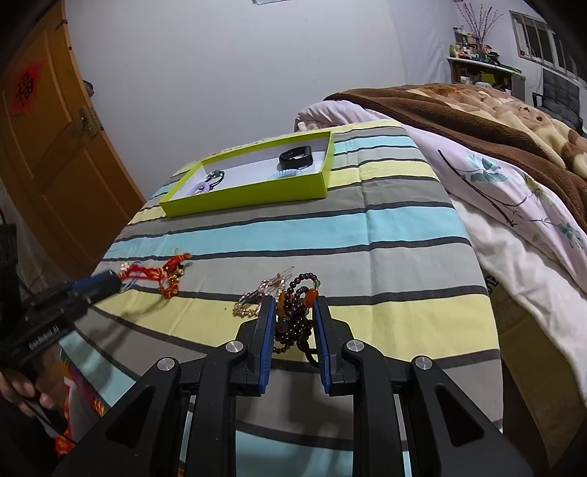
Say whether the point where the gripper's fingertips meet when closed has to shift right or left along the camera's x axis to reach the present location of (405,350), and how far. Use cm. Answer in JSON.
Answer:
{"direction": "right", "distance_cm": 7.2}

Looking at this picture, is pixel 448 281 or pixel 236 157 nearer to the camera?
pixel 448 281

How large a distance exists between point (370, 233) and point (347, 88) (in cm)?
153.5

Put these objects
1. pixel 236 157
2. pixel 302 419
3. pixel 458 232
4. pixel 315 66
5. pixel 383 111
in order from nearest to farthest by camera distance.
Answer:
pixel 302 419 → pixel 458 232 → pixel 236 157 → pixel 383 111 → pixel 315 66

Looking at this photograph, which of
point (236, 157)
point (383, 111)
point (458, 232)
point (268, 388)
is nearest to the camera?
point (268, 388)

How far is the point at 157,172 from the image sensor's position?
1213 mm

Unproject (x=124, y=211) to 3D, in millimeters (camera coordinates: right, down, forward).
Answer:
(-915, -194, 973)

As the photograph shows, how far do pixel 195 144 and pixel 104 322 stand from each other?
1.274 metres

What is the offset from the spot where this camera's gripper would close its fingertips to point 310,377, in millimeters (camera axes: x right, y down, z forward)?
(11, 49, 1)

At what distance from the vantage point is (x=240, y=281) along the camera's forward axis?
0.680ft

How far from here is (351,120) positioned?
537 mm

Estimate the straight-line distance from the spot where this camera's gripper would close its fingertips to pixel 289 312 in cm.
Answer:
1.3

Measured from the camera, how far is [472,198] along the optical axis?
308 mm

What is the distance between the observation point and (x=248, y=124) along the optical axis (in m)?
1.239

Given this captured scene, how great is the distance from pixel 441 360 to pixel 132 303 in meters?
0.325

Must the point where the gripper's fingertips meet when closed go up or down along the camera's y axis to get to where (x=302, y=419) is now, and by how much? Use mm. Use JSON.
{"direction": "down", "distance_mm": 70}

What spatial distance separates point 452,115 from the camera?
0.415 m

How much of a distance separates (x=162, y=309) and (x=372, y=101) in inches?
28.35

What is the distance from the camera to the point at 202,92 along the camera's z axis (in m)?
1.015

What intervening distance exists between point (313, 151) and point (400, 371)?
0.364 metres

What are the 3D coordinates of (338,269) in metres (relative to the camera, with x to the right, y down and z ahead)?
(0.039, 0.019, 0.185)

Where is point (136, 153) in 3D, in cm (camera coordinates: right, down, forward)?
(-97.4, -58.5, 107.8)

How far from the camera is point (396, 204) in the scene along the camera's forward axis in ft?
0.703

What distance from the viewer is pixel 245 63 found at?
983 mm

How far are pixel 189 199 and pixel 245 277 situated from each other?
179 mm

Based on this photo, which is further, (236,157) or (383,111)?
(383,111)

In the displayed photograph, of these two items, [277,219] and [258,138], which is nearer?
[277,219]
